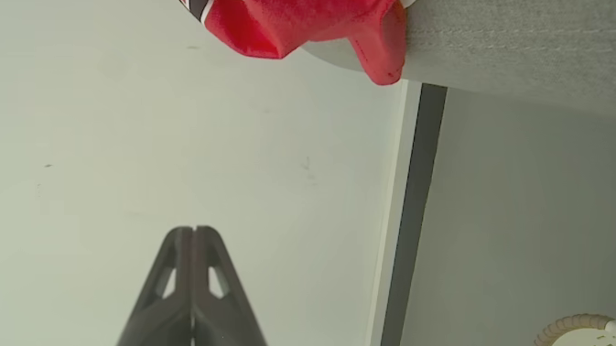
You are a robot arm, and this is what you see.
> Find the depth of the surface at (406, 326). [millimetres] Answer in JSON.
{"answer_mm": 826}
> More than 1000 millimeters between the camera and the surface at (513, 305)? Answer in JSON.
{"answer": false}
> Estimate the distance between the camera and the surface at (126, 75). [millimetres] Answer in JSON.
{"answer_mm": 576}
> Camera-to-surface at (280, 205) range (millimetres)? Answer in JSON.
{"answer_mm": 707}
